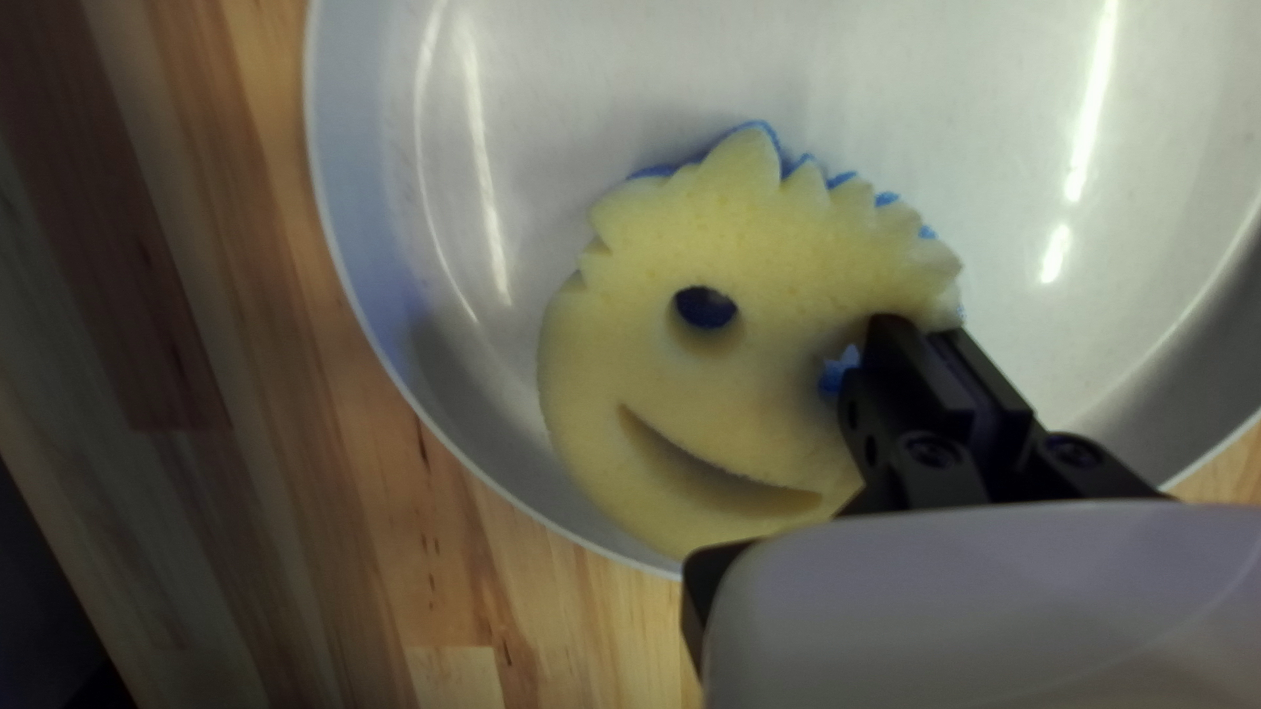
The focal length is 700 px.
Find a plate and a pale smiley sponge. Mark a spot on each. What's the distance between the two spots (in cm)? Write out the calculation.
Plate: pixel (1053, 119), depth ≈ 17.1 cm
Pale smiley sponge: pixel (689, 414), depth ≈ 16.6 cm
Gap across the image ≈ 11.4 cm
Depth gap = 17.1 - 16.6 = 0.5 cm
Total distance = sqrt(gap across the image^2 + depth gap^2) = sqrt(11.4^2 + 0.5^2) = 11.4 cm
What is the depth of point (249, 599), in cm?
25.9
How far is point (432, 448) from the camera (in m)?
0.226
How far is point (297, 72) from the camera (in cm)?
17.7
